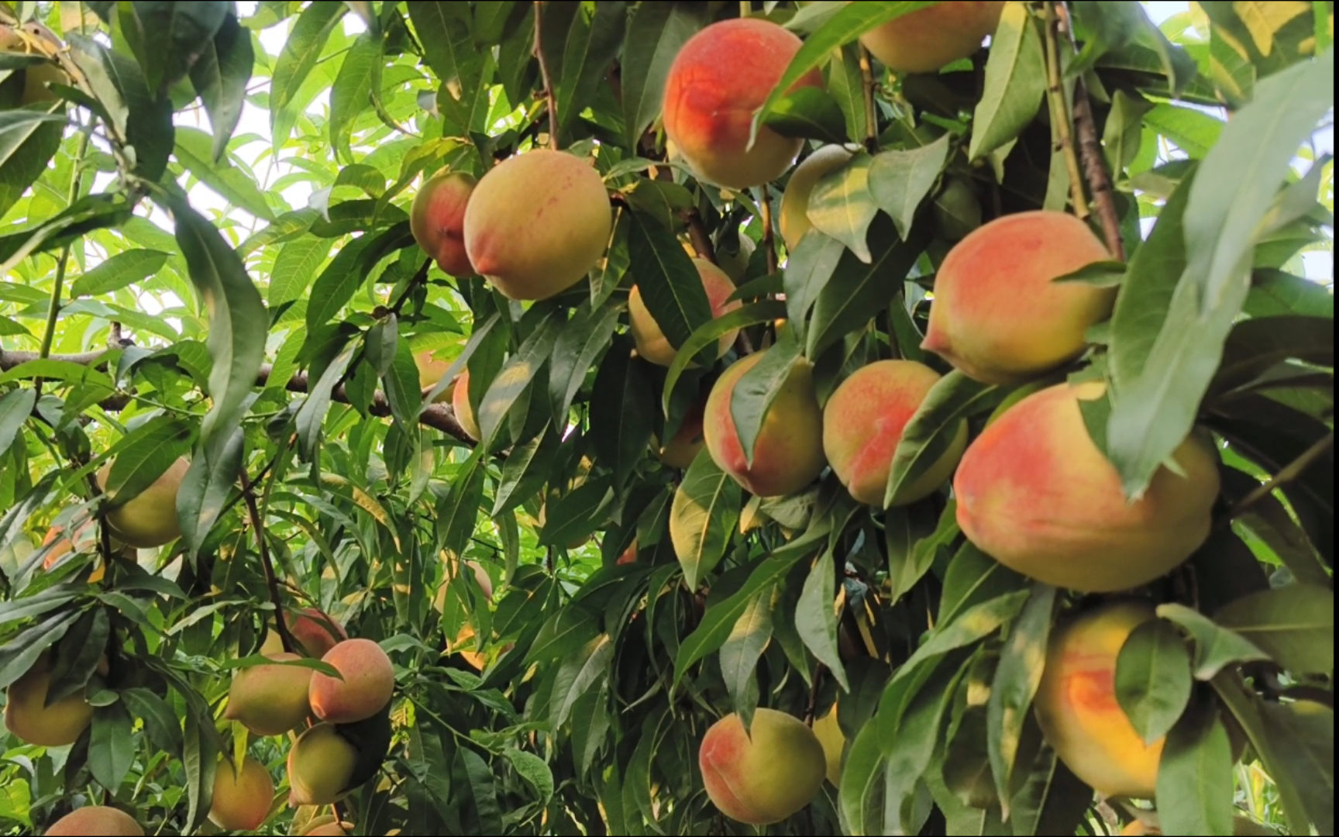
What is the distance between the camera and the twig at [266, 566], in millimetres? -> 1137 mm
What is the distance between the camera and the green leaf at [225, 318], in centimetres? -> 77.5 cm
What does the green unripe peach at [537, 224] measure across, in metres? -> 0.068 m
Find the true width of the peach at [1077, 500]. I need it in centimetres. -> 7.3 cm
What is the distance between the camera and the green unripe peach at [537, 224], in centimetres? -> 85.3 cm
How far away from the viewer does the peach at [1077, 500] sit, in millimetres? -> 634 mm
